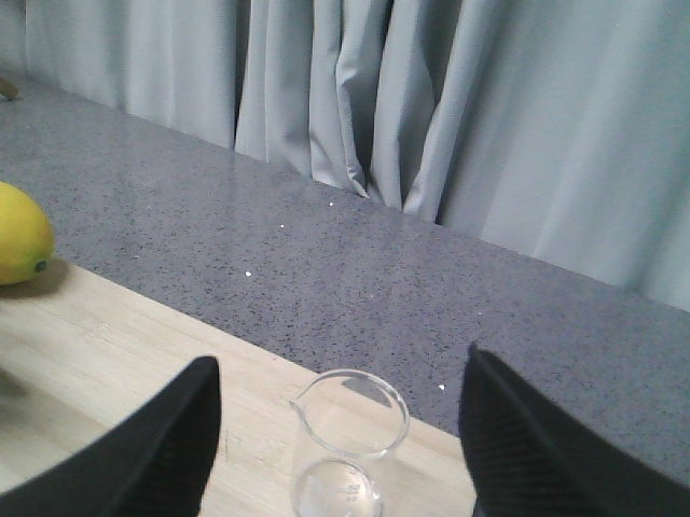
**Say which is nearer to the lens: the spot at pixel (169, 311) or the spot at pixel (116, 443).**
the spot at pixel (116, 443)

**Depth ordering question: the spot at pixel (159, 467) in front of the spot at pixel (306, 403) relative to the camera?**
yep

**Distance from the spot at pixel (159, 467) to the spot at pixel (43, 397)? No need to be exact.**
0.25 m

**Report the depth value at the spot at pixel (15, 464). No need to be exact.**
0.24 m

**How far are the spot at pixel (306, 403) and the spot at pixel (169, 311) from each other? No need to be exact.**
0.16 m

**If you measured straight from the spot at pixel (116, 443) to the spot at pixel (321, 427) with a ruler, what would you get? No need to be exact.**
0.23 m

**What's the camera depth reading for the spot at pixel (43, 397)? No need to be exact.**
0.28 m

